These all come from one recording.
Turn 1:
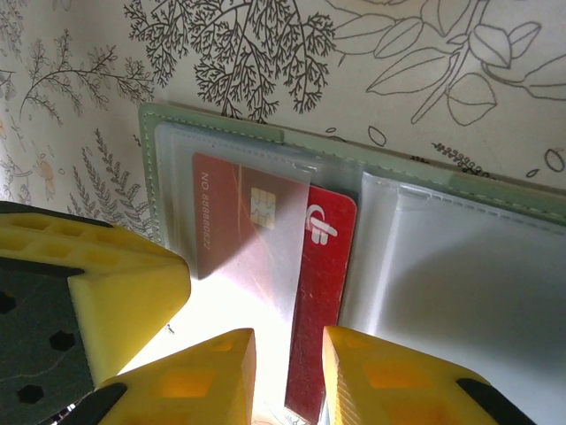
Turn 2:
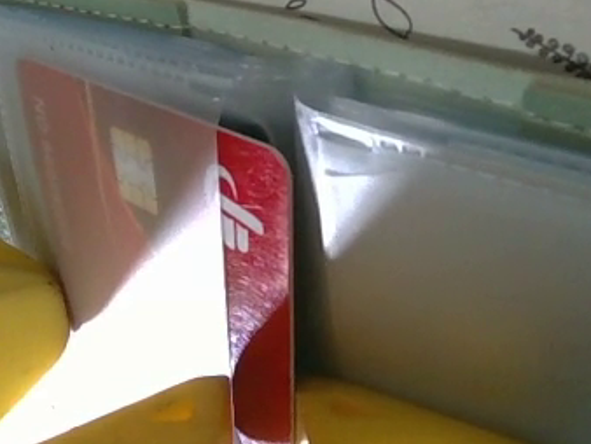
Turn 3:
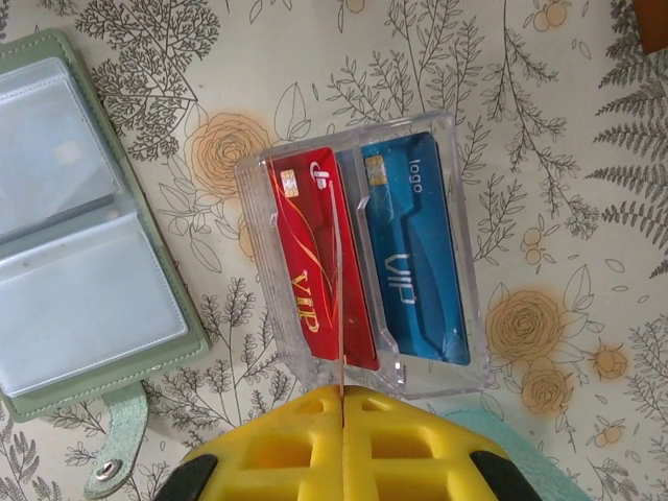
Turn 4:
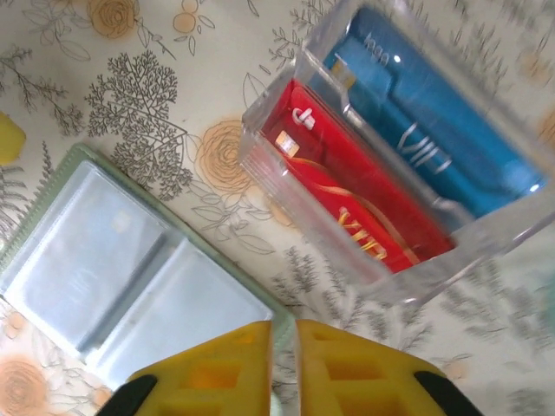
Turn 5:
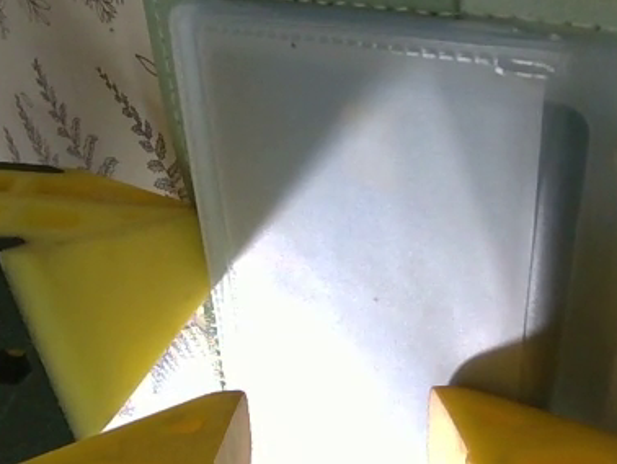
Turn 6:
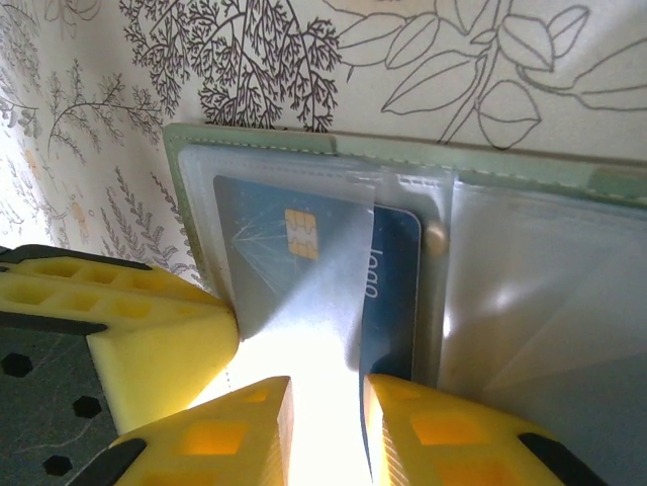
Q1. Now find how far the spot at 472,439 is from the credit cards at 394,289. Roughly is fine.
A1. 1 inch

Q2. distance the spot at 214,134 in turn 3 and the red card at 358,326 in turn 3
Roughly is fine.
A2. 4 inches

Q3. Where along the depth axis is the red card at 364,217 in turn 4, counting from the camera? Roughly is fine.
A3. 6 inches

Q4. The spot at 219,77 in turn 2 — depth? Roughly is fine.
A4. 3 inches

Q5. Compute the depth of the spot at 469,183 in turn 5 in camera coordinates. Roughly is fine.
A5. 3 inches

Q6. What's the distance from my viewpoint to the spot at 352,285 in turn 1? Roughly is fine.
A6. 4 inches

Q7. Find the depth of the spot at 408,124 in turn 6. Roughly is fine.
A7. 3 inches

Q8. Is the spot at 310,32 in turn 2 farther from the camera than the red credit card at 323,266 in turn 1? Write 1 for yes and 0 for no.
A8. 0

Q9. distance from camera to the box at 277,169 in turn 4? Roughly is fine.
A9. 6 inches

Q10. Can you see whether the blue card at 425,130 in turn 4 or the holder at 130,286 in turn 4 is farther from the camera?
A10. the holder

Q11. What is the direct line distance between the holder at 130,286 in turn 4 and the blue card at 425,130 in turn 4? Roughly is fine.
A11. 6 inches

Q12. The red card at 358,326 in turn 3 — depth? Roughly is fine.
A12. 6 inches

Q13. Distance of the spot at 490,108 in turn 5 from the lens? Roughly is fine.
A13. 3 inches

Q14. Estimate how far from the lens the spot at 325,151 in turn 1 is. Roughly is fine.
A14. 4 inches

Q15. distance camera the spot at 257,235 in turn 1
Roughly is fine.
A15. 4 inches

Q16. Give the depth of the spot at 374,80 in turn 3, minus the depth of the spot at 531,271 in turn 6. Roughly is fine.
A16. 5 inches

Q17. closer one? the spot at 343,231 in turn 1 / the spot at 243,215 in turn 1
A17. the spot at 343,231 in turn 1

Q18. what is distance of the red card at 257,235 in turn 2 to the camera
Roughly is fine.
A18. 3 inches

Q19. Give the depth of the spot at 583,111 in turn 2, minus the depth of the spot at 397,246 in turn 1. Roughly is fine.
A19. -1 inch

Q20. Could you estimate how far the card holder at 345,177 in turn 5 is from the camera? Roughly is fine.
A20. 4 inches

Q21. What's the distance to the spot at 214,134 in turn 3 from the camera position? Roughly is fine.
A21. 7 inches

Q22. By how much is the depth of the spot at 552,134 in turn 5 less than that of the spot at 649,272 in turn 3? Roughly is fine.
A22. 6 inches

